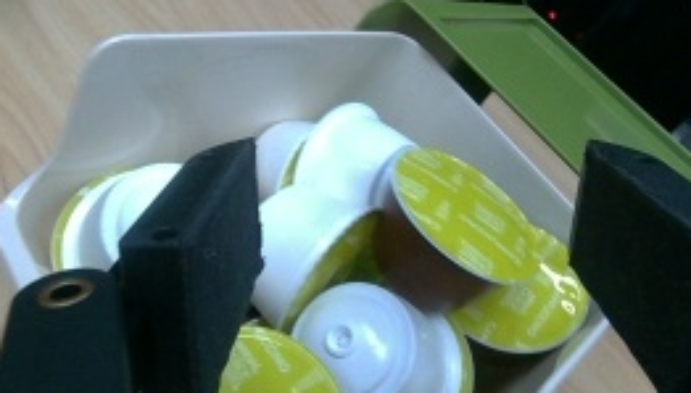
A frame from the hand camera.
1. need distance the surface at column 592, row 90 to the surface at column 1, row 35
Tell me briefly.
I'd say 0.298 m.
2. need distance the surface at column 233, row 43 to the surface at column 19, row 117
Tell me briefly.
I'd say 0.140 m.
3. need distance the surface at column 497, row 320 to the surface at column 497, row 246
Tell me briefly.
I'd say 0.029 m.
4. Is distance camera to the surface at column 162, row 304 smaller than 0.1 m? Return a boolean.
True
